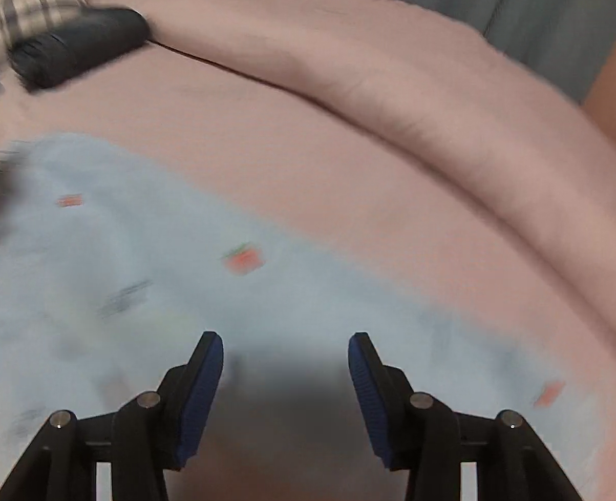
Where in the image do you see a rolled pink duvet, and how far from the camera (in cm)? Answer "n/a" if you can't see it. (x=443, y=105), 23.3 centimetres
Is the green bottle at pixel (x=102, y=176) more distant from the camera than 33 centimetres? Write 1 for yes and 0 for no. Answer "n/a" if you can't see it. n/a
